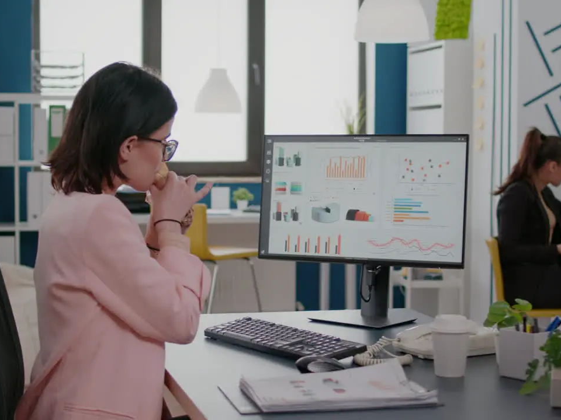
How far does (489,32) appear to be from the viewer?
4809 mm

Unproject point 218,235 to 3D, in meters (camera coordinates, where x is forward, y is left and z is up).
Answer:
(5.29, 0.37, -0.16)

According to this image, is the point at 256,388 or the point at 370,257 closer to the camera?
the point at 256,388

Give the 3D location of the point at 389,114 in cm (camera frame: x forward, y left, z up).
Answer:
(560, -69, 61)

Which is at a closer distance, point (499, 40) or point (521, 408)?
point (521, 408)

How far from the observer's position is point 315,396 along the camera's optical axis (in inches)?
51.9

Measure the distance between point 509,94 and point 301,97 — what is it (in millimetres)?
1504

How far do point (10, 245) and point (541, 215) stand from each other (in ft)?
8.68

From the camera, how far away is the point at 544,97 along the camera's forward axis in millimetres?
4547

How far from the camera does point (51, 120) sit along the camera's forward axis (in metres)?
4.55

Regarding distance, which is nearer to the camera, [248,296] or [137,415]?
[137,415]

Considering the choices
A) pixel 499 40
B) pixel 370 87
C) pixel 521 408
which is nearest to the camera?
pixel 521 408

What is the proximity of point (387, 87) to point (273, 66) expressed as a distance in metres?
0.74

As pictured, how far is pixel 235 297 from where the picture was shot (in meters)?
5.36

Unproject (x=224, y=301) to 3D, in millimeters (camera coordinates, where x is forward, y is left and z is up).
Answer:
(5345, 338, -554)

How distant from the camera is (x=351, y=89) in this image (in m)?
5.72

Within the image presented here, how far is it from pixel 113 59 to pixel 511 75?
238 cm

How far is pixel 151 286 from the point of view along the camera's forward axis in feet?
4.58

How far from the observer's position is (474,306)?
4966mm

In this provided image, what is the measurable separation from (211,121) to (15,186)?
144 cm

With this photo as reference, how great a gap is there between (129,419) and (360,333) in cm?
63

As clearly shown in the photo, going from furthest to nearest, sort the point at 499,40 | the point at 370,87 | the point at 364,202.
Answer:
1. the point at 370,87
2. the point at 499,40
3. the point at 364,202

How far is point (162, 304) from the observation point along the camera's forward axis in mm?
1401
